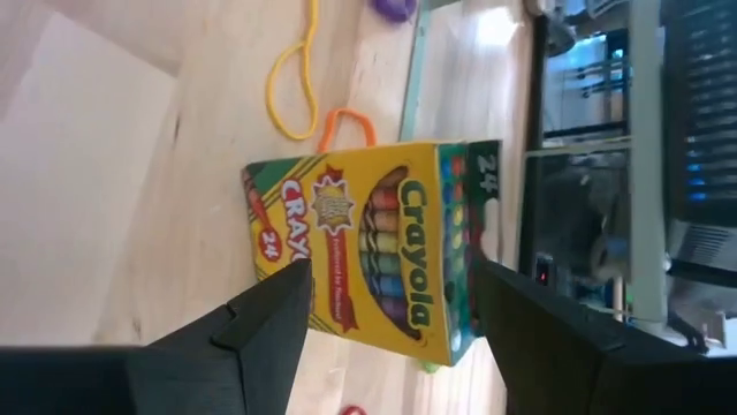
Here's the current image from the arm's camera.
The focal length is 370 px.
What distance separates pixel 346,368 from the camera?
(A) 0.485 metres
(B) 1.046 metres
(C) 2.253 metres
(D) 0.225 metres

(D) 0.225 metres

What distance separates the crayon box at 374,249 from the camera?
(A) 0.125 metres
(B) 0.206 metres

(A) 0.125 metres

What distance separates pixel 354,231 from the camera?
(A) 0.255 metres
(B) 0.130 metres

(B) 0.130 metres

What distance separates pixel 419,54 from the camera?
(A) 0.301 metres
(B) 0.447 metres

(A) 0.301 metres

What distance separates pixel 519,182 from the camera?
(A) 0.215 metres
(B) 0.334 metres
(C) 0.519 metres

(C) 0.519 metres

What distance separates pixel 355,54 from the camera?
(A) 0.419 metres
(B) 0.236 metres

(B) 0.236 metres

